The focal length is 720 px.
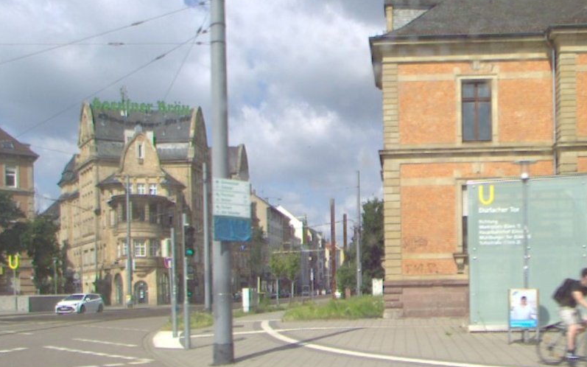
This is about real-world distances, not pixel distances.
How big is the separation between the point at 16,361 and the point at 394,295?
52.6 ft

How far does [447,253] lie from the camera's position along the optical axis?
1132 inches

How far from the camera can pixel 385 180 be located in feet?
96.8

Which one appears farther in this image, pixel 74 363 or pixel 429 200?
pixel 429 200

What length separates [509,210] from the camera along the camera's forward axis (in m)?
19.9

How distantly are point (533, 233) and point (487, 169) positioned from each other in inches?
373

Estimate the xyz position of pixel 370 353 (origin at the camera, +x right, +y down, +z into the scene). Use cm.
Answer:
(170, 359, 1562)

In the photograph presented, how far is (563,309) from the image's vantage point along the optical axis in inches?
481

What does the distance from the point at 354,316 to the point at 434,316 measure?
10.7 feet

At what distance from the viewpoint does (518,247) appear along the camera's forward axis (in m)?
19.7

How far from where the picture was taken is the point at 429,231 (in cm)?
2900

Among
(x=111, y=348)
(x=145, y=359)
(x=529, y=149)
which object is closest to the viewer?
(x=145, y=359)

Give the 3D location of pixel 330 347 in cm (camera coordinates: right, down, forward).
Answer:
(90, 381, 1728)

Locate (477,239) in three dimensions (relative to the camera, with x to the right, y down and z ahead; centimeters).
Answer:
(524, 149, 2013)

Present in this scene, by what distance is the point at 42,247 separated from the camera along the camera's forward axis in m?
73.1

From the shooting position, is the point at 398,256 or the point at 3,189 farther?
the point at 3,189

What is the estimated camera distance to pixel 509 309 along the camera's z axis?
16194mm

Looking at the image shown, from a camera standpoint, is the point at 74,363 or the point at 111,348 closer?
the point at 74,363

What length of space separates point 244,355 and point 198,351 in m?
1.89

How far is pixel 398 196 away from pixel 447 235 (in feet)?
8.24

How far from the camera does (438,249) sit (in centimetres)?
2884

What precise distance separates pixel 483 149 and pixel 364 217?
44629mm

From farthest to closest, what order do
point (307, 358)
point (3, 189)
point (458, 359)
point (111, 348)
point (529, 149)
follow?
point (3, 189) → point (529, 149) → point (111, 348) → point (307, 358) → point (458, 359)
